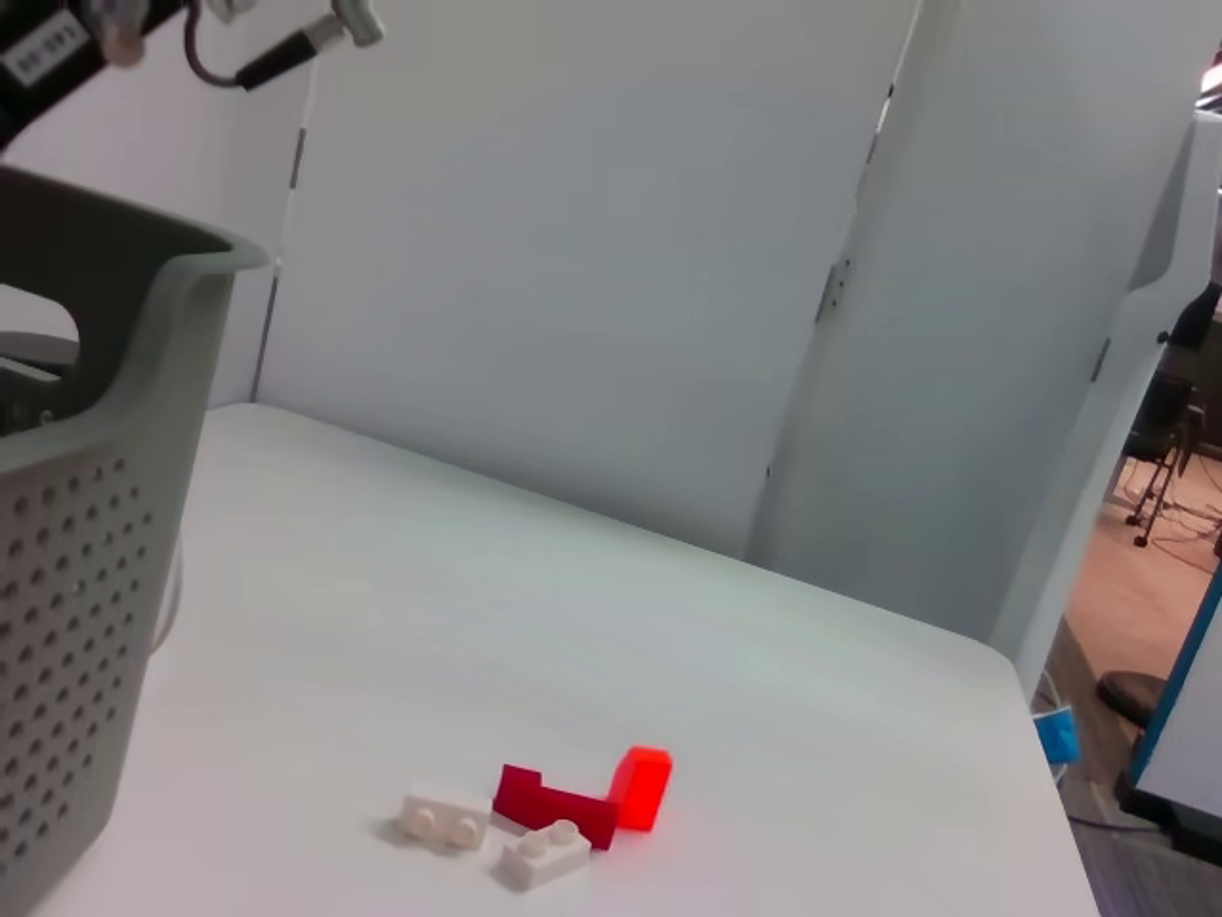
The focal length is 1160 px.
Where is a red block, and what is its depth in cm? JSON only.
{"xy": [642, 774], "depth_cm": 45.1}
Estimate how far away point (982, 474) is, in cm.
90.4
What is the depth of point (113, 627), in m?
0.319
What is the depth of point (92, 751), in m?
0.331
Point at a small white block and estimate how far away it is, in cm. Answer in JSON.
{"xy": [554, 851], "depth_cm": 41.9}
